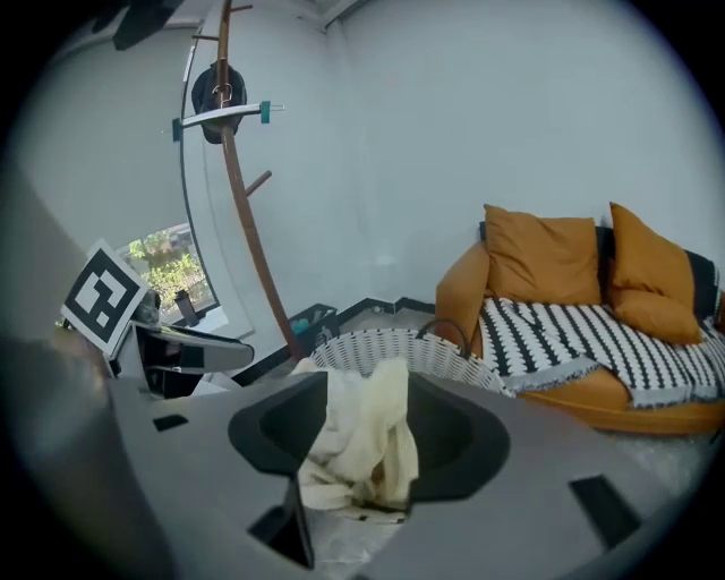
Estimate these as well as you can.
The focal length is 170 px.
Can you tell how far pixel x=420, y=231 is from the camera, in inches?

38.3 inches.

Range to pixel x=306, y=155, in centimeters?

82.7 centimeters.

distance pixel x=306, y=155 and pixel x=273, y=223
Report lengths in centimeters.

47.1 centimeters.

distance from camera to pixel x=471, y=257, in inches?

20.5 inches.

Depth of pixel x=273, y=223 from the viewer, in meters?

0.789 meters.

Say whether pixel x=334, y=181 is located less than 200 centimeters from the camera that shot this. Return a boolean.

True

